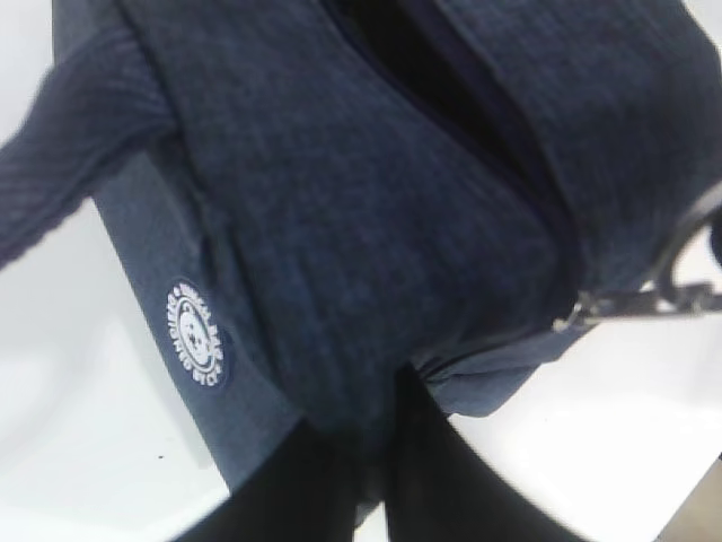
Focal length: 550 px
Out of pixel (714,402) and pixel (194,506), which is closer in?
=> Pretty sure it's pixel (194,506).
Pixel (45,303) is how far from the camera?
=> Roughly 26.1 centimetres from the viewpoint.
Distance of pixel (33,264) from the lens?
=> Approximately 26.5 centimetres.
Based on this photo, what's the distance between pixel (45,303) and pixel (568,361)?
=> 26.2 centimetres or so.
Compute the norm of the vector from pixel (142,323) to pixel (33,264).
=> That's roughly 5.8 centimetres.
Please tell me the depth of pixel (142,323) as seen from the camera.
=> Roughly 26.5 centimetres.
